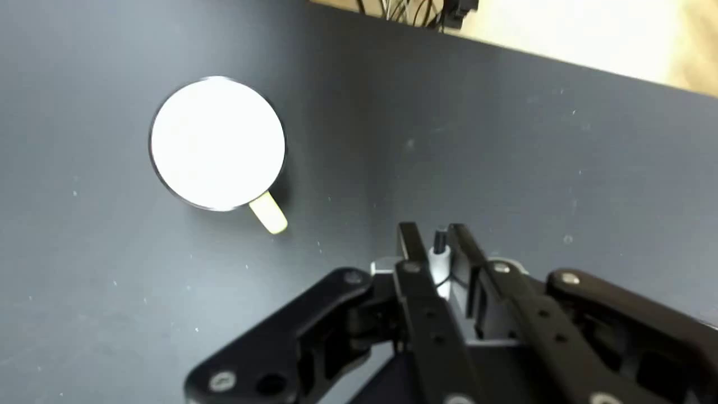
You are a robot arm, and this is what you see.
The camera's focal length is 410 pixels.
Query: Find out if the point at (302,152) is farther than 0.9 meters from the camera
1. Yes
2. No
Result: 2
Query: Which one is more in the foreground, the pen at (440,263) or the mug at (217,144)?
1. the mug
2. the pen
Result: 2
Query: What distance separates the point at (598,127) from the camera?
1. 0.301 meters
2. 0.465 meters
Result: 2
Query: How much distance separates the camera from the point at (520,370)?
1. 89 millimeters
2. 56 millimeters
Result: 1
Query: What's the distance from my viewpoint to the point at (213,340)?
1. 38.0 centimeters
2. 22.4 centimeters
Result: 1
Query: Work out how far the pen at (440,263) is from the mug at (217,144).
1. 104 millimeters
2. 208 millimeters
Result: 2
